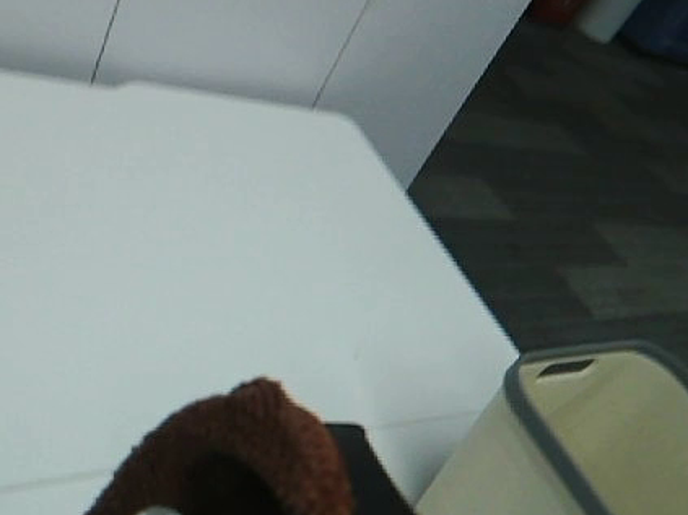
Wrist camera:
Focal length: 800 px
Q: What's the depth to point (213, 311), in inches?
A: It's about 34.5 inches away.
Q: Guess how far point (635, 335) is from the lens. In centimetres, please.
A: Looks like 300.3 centimetres.
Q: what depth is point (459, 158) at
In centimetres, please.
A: The depth is 344.5 centimetres.
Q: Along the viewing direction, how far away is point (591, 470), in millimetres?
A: Somewhere near 875 millimetres.
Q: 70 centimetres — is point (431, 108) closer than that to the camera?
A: nope
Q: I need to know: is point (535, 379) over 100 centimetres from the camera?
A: nope
